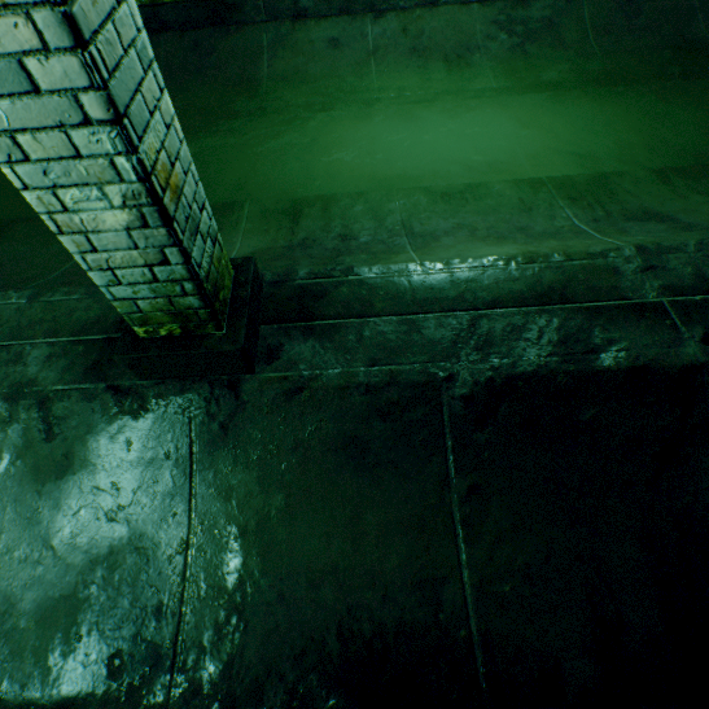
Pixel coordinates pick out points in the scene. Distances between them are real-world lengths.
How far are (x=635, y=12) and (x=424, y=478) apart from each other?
6081 millimetres

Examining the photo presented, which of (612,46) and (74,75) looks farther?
(612,46)

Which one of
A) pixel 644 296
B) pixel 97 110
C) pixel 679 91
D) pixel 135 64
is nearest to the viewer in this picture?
pixel 97 110

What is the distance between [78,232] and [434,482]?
5.98 feet

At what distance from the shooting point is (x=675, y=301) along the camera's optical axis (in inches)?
89.6

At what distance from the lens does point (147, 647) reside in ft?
5.88

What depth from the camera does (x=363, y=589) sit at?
1.88 metres

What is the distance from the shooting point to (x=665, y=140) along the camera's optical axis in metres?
3.92

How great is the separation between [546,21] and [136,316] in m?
5.73

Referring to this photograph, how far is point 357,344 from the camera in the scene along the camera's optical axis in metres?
2.20

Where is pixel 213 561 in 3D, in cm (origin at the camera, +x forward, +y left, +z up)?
(193, 66, -96)

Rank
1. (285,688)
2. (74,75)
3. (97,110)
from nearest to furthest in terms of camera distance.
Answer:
(74,75) → (97,110) → (285,688)

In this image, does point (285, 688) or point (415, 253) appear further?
point (415, 253)

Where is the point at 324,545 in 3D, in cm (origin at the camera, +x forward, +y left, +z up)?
(195, 14, -88)

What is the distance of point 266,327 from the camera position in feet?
7.51

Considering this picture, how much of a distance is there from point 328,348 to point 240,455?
27.5 inches

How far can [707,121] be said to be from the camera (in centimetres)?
407

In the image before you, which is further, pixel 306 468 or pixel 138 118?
pixel 306 468

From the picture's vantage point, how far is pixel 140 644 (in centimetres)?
180

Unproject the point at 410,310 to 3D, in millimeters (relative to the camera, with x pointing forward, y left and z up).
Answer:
(2314, -306, 248)

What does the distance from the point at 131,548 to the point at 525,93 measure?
5.40 metres

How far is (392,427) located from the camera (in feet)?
6.75

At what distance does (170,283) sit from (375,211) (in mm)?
2058
